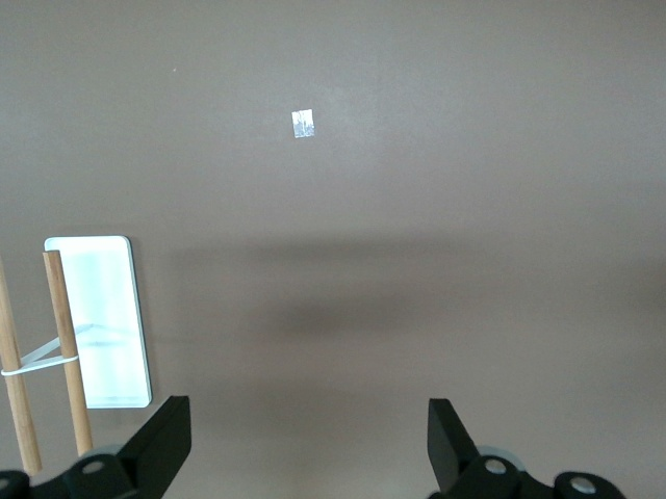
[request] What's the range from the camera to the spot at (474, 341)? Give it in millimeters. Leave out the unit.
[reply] 531
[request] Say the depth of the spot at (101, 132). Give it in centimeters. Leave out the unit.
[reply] 48.5
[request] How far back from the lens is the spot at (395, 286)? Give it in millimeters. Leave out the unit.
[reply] 518
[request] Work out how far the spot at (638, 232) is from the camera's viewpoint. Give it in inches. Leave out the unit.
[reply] 19.6
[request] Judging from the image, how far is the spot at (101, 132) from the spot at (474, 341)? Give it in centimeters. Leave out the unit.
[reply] 53.8
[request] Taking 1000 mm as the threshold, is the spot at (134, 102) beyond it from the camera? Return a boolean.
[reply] false
